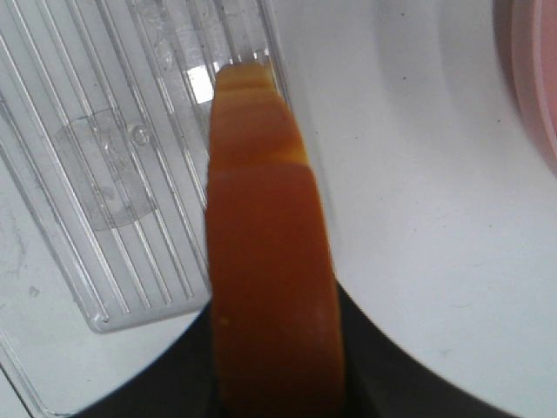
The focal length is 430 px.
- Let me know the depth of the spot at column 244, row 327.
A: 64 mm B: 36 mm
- A
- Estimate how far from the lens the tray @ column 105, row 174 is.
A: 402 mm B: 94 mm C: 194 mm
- C
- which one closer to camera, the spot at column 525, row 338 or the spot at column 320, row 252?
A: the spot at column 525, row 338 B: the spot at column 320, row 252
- B
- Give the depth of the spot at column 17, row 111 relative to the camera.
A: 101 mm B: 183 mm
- B
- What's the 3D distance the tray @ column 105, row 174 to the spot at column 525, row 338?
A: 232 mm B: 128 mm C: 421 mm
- A
